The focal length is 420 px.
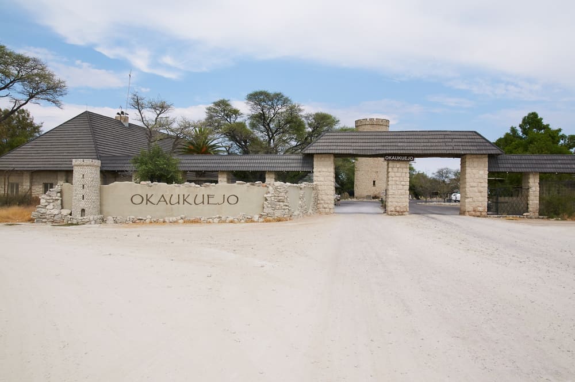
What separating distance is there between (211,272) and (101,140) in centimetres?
2440

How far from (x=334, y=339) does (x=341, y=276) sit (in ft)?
10.5

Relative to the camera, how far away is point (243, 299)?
6508 mm

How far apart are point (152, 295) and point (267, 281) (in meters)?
2.09

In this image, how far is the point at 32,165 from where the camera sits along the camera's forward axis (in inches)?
1043

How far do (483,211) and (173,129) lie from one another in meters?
21.8

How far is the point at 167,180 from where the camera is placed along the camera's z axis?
2314cm

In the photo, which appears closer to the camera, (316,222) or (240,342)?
(240,342)

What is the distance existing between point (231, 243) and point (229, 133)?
3432 centimetres

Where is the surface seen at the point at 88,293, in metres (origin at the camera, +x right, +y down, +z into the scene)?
(-3.18, 1.64, 6.64)

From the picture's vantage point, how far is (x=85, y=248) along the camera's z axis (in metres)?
11.1

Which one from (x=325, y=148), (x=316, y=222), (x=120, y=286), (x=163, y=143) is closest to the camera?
(x=120, y=286)

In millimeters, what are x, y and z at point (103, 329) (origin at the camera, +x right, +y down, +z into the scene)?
(-2293, 1726, 5184)

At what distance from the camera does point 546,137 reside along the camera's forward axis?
1368 inches

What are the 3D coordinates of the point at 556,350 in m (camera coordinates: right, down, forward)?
(3.02, 1.79, 4.67)

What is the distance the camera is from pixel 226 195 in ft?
63.4

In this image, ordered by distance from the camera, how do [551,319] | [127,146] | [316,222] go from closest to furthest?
1. [551,319]
2. [316,222]
3. [127,146]

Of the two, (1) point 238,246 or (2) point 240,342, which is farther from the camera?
(1) point 238,246

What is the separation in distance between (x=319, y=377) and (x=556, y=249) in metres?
10.0

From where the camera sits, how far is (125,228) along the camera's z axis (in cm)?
1705

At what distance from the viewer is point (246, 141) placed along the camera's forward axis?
46.3 metres

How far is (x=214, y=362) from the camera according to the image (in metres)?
4.34
